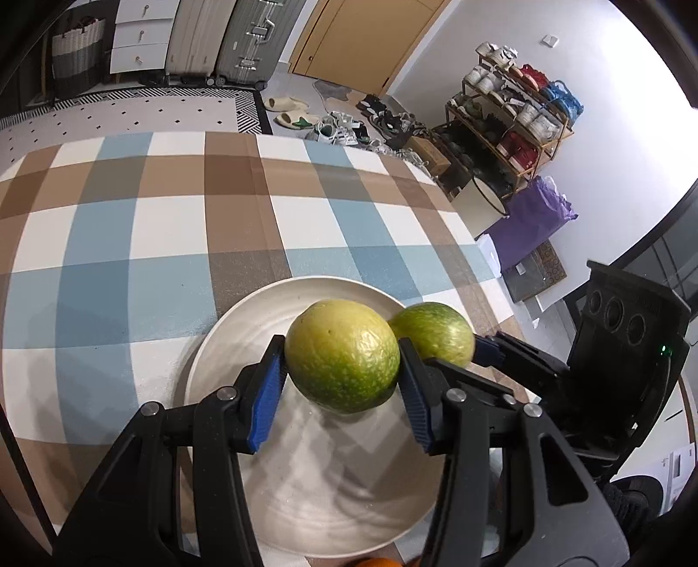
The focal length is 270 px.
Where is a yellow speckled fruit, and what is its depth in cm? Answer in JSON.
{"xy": [343, 353], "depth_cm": 9.5}
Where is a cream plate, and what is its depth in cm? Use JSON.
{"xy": [333, 487], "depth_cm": 14.6}
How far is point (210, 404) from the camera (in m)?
0.068
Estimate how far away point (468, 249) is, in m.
0.415
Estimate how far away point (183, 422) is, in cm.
6.2
